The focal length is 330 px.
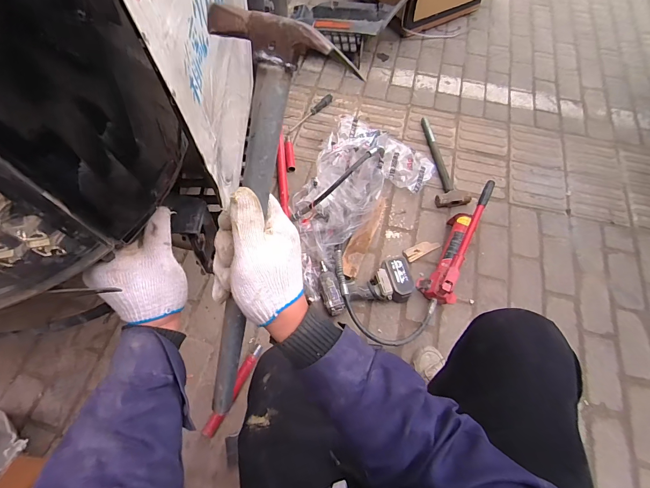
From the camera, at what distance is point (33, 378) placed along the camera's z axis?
0.895m

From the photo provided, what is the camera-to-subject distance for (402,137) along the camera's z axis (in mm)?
1275

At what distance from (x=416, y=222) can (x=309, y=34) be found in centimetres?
92.6

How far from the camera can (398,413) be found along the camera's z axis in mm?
341

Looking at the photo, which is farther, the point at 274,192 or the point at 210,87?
the point at 274,192

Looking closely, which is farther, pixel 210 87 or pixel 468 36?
pixel 468 36

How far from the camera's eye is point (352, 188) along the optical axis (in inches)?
40.42

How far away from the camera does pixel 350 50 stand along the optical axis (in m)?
1.424

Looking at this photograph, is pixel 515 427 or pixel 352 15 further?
pixel 352 15

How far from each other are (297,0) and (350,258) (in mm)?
1495

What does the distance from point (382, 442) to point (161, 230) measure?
32.6 cm

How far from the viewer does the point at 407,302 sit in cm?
97.0

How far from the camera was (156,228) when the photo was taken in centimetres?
36.6

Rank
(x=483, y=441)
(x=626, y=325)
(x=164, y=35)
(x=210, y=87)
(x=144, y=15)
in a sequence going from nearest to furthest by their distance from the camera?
(x=144, y=15) < (x=164, y=35) < (x=483, y=441) < (x=210, y=87) < (x=626, y=325)

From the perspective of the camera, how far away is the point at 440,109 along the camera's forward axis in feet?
4.395

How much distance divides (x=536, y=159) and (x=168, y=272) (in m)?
1.342

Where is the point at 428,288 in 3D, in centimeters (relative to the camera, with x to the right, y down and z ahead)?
(29.8, 12.9, 94.9)

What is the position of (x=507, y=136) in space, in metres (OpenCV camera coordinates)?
(0.707, -0.416, 1.279)

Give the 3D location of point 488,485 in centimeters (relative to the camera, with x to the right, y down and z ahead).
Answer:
(14.8, 21.8, 29.9)

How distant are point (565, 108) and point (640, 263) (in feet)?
2.310

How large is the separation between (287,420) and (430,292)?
1.820 ft

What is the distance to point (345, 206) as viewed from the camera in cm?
102.8

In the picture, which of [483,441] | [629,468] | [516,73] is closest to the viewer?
[483,441]
